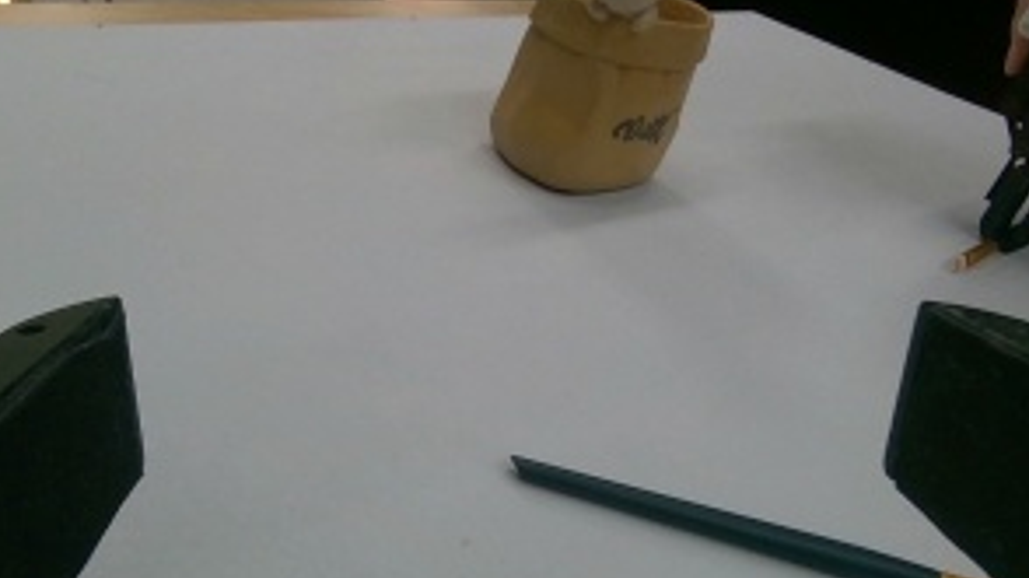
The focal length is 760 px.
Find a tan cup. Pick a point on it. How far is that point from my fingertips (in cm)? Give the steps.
Where the fingertips would meet: at (501, 325), depth ~ 11.2 cm
Tan cup: at (586, 117), depth ~ 31.1 cm
Forward = object depth - fingertip depth = 31.1 - 11.2 = 19.9 cm
Right of the fingertips ~ 5.3 cm
Down from the fingertips ~ -8.2 cm
Straight-line distance = sqrt(forward**2 + right**2 + down**2) = sqrt(19.9**2 + 5.3**2 + (-8.2)**2) = 22.2 cm
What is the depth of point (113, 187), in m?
0.273
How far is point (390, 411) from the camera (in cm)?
20.9
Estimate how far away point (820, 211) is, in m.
0.373
